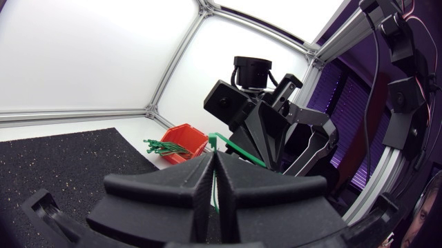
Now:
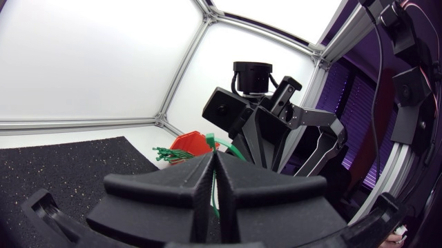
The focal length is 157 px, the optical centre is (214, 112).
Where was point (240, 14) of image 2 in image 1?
[237, 9]
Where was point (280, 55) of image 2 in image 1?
[274, 52]
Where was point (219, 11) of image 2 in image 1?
[216, 4]
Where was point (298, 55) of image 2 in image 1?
[292, 53]
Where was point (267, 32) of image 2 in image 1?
[262, 27]
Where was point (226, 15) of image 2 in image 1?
[223, 9]
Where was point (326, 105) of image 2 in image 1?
[317, 104]
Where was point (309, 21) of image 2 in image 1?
[306, 20]
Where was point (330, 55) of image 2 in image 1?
[325, 55]
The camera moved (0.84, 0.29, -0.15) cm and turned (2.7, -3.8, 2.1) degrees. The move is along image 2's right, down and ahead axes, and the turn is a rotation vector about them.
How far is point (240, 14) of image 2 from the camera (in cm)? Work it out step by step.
In image 1: (237, 9)
Lens distortion: too large to triangulate
Estimated depth ≈ 72.1 cm
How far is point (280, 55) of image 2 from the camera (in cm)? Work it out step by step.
In image 1: (274, 52)
Lens distortion: too large to triangulate
Estimated depth ≈ 75.2 cm
